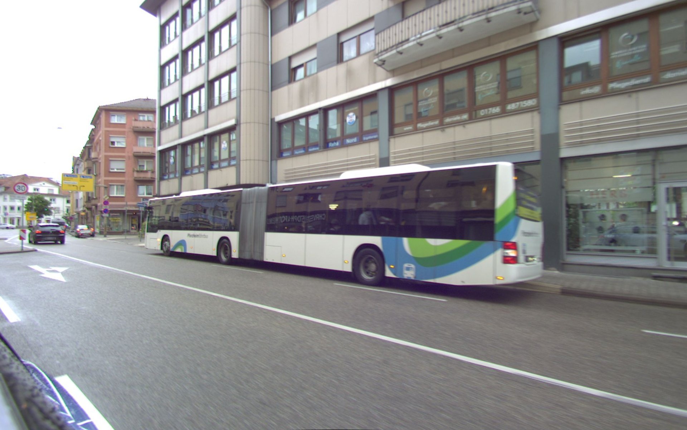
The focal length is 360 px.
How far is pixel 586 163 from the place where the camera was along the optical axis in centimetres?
1042

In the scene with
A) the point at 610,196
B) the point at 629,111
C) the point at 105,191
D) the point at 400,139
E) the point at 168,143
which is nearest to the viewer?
the point at 629,111

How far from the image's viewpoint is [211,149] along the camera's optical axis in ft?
72.9

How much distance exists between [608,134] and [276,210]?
9.74 m

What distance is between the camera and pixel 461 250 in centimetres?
729

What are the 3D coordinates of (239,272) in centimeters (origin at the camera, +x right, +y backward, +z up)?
(-313, -1134, -180)

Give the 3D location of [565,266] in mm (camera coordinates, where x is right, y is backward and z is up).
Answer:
(6628, -10400, -1498)

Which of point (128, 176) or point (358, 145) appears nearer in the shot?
point (358, 145)

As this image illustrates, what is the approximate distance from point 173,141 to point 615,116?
81.8 feet

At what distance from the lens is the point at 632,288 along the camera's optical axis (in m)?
7.97

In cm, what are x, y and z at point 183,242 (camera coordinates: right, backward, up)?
(-670, -1544, -118)

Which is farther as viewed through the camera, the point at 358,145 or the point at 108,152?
the point at 108,152

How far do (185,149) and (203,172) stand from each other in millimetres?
2919

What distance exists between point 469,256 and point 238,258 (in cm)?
818

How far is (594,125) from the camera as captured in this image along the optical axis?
32.8 feet

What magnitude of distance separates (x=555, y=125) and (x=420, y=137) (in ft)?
14.6

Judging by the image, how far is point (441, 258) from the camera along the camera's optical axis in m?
7.56

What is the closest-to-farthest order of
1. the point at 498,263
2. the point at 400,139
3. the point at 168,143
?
the point at 498,263 < the point at 400,139 < the point at 168,143

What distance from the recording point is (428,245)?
7.80 metres

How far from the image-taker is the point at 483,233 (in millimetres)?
6938

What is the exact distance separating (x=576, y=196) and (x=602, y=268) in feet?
6.93

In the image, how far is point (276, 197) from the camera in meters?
11.4
